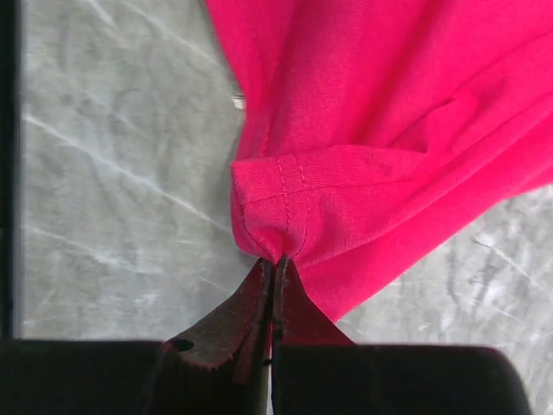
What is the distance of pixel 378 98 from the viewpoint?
156mm

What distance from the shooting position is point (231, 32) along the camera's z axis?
0.470 ft

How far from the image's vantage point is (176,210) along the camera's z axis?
16.4cm

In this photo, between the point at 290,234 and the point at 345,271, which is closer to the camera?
the point at 290,234

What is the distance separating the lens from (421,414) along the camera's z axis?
3.0 centimetres

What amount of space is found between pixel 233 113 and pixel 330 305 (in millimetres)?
86

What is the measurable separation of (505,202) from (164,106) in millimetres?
150

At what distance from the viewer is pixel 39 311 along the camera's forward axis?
0.17m

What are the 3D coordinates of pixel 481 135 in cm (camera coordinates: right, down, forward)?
(7.9, -2.8, 15.9)

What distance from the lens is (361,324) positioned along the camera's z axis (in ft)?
0.64

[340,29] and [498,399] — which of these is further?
[340,29]

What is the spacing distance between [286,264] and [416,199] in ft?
0.20

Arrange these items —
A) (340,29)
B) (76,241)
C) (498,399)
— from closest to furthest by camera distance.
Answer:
(498,399) → (340,29) → (76,241)

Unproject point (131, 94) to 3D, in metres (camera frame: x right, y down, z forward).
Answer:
(-0.051, -0.039, 0.148)

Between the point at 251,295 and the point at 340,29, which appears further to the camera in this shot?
the point at 340,29

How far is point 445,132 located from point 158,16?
0.11 metres

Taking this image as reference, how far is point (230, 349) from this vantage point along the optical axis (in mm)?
71

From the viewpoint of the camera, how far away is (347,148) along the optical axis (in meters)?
0.15

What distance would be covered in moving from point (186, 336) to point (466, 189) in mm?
133

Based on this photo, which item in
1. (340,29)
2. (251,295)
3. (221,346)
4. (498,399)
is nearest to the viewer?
(498,399)

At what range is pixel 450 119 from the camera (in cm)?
15.7

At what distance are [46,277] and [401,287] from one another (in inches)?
5.93

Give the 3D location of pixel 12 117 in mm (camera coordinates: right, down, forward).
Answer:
(-90, -31, 146)
